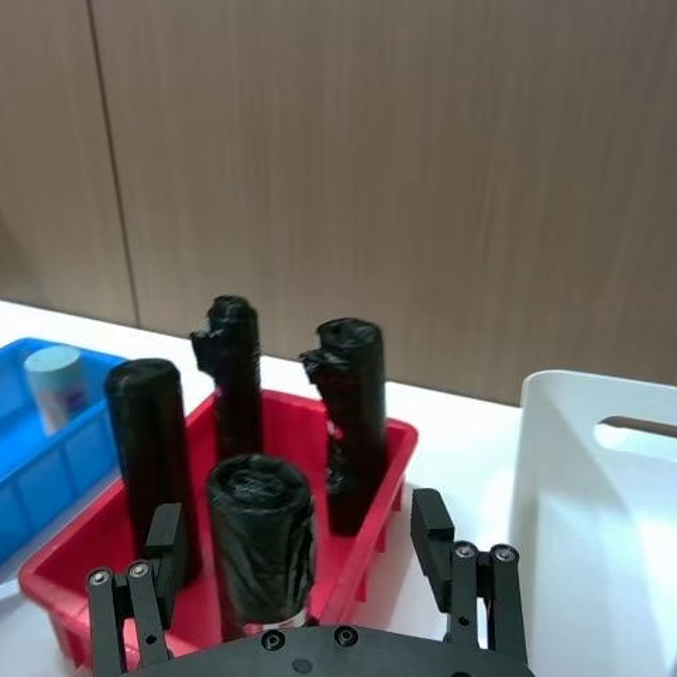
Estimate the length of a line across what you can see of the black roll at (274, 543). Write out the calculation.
Physical size ≈ 4.3 cm
Opposite edges: (214, 550), (312, 539)
Apparent size = √((312 - 214)² + (550 - 539)²) = 99 px
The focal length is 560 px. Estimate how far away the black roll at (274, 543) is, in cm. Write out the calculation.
Distance from the camera = focal length · physical size / apparent size = 560 · 4.3 / 99 = 24.3 cm
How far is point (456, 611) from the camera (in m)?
0.12
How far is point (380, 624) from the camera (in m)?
0.36
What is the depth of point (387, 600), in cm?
37.7
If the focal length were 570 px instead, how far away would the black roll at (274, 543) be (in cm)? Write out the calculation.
Distance from the camera = focal length · physical size / apparent size = 570 · 4.3 / 99 = 24.8 cm
